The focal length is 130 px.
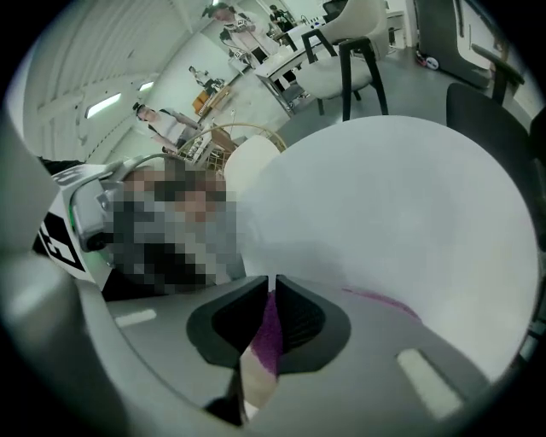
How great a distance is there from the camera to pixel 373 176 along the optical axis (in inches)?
4.38

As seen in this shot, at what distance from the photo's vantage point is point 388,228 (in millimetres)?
97

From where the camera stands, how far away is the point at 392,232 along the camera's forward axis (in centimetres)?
9.3

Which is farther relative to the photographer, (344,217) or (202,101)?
(202,101)

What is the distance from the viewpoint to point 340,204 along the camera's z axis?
12.9 cm

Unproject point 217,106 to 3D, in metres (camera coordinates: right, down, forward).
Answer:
(-1.908, -3.686, 3.496)

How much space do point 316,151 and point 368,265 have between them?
14.5 centimetres

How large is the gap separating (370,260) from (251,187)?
0.198m

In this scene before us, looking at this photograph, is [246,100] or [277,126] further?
[246,100]

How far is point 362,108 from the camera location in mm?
750

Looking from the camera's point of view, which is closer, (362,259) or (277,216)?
(362,259)

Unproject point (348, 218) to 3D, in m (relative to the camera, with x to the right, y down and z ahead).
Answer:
(0.078, 0.005, 0.122)

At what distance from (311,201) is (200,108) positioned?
5637 millimetres

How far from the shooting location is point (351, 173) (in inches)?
4.97

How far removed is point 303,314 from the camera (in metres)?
0.069

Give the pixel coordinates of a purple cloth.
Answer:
(271,334)

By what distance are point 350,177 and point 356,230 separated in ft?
0.185

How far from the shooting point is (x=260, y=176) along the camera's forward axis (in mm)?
211
